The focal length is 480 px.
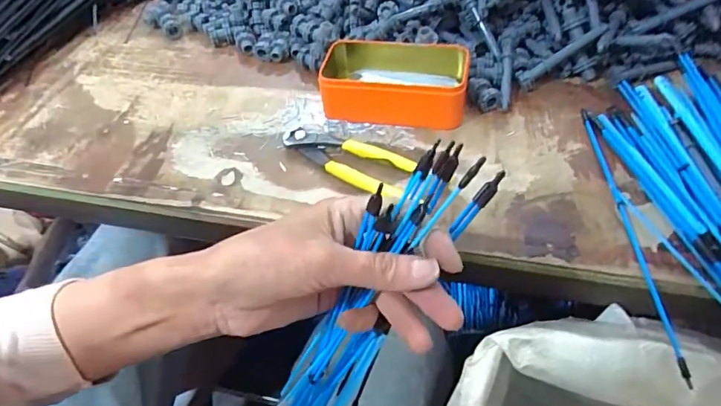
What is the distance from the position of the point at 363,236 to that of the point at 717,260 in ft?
0.845

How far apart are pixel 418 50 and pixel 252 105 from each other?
18.5 centimetres

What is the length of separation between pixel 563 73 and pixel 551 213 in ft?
0.604

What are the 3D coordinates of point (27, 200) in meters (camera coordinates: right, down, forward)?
(-0.328, -0.003, 0.476)

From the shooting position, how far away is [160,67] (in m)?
0.575

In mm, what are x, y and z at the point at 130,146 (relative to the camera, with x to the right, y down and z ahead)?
(-234, -58, 490)

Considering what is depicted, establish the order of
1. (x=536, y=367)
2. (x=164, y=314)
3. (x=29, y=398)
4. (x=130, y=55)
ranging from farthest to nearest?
(x=130, y=55) > (x=536, y=367) > (x=29, y=398) > (x=164, y=314)

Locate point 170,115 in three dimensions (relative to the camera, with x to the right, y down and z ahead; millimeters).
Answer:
(-204, -94, 519)

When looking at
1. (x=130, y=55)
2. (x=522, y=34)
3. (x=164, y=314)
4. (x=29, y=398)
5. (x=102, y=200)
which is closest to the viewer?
(x=164, y=314)

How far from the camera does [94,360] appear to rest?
275mm

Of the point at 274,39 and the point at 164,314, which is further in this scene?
the point at 274,39

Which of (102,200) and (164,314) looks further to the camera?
(102,200)

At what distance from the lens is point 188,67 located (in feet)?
1.882

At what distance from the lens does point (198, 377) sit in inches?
31.75

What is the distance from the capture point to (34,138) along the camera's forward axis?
50.5 cm

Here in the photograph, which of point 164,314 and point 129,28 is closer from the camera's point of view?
point 164,314

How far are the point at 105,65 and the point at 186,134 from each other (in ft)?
0.612

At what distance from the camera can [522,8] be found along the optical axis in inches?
20.12

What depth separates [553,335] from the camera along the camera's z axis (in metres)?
0.357

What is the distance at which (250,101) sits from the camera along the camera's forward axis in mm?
526

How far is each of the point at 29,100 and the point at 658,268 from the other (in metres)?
0.652

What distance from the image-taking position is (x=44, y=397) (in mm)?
286

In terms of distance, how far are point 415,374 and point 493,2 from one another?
1.206 ft
